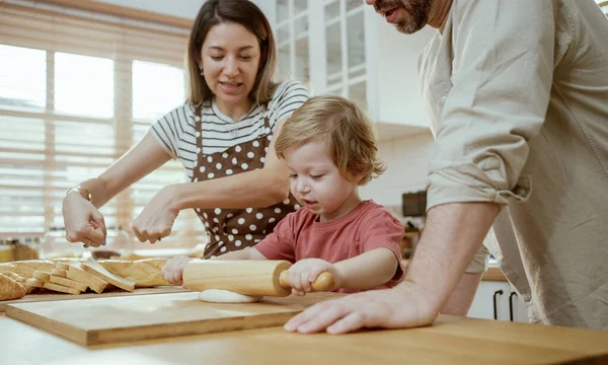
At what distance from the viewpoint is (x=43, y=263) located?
118cm

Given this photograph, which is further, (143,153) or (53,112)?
(53,112)

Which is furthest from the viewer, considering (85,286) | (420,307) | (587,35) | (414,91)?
(414,91)

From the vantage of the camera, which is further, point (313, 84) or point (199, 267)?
point (313, 84)

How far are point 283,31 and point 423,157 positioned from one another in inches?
47.3

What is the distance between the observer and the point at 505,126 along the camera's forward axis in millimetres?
742

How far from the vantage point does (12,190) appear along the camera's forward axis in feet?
10.9

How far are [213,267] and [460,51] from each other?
1.55ft

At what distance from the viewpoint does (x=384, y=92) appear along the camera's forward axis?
3.16 metres

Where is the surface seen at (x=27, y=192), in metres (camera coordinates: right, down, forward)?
(-1.50, 0.05, 3.36)

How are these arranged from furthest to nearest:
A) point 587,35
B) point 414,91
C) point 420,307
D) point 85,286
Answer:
point 414,91
point 85,286
point 587,35
point 420,307

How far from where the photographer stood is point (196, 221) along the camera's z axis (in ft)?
12.6

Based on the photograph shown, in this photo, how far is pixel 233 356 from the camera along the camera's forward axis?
53 cm

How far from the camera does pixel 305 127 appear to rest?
3.85 feet

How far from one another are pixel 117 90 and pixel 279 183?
8.40 ft

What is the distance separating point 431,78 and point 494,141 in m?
0.42

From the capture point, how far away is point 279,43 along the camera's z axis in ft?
12.9

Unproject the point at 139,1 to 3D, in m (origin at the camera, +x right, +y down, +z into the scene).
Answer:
(-0.98, -1.07, 3.67)

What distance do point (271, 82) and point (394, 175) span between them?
2146 mm

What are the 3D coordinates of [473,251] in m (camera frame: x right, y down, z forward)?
(0.20, 0.08, 0.73)

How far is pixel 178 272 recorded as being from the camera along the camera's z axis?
103cm

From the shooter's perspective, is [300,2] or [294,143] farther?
[300,2]

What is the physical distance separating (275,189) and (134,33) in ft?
8.88
